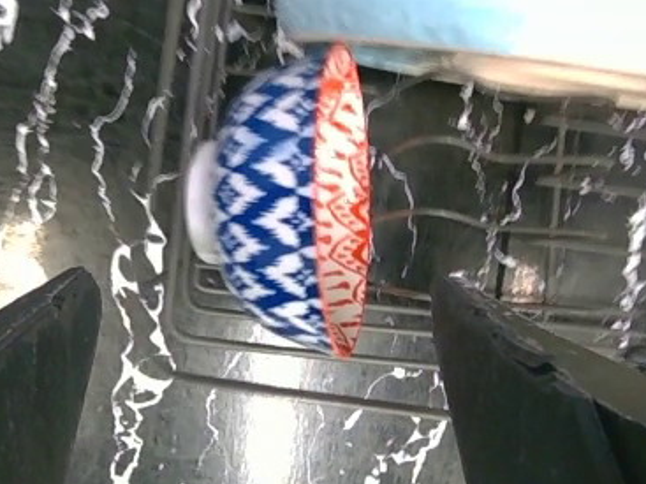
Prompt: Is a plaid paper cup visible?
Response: no

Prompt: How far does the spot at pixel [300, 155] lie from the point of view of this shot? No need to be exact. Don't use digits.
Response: twenty-one centimetres

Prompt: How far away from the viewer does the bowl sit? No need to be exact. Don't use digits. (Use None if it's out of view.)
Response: twenty-one centimetres

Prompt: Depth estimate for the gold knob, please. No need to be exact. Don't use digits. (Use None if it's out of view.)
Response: None

